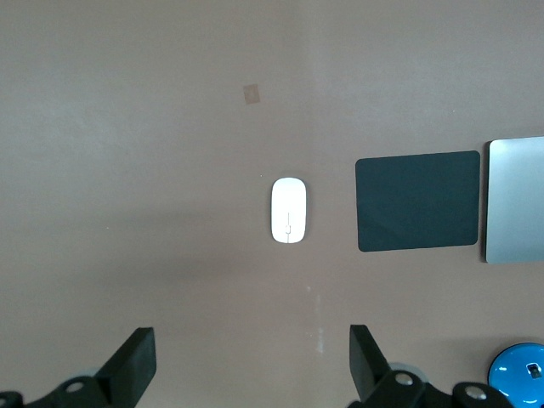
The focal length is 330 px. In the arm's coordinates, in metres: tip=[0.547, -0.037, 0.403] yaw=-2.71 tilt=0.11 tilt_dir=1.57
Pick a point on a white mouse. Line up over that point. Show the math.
White mouse: pixel (287, 190)
Where the gripper would land: (279, 200)
Gap right in the image ≈ 0.015 m
Gap up in the image ≈ 0.015 m
Image right, in the arm's axes = (cos(yaw), sin(yaw)) = (cos(-2.71), sin(-2.71)) = (-0.908, -0.418)
Image up, in the arm's axes = (-sin(yaw), cos(yaw)) = (0.418, -0.908)
Move = gap right × image right + gap up × image up = 0.015 × (-0.908, -0.418) + 0.015 × (0.418, -0.908) = (-0.007, -0.020) m
Target = tip + move = (0.547, -0.037) + (-0.007, -0.020) = (0.540, -0.057) m
Distance to move = √((-0.007)² + (-0.020)²) = 0.021 m
Lined up before moving (within 0.02 m)? 0.021 ≥ 0.02, so no
